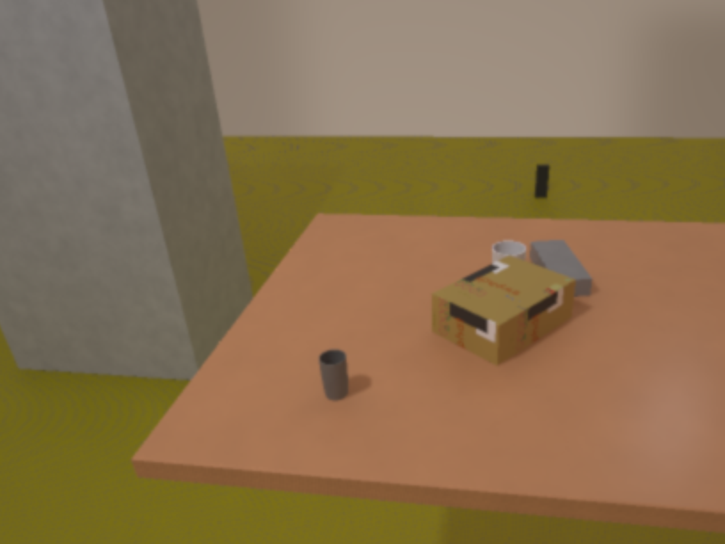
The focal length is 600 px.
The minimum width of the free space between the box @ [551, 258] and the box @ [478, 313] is 0.029m.
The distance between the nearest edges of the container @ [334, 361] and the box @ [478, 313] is 0.162m.
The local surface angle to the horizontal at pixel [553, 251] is 0 deg.
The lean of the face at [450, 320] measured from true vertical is 0 deg.
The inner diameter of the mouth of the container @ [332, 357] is 0.030m.
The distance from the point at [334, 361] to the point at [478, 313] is 0.190m.
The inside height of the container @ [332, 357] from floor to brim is 0.050m.
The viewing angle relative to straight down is 63 deg.
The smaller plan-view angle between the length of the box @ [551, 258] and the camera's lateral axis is 90 deg.
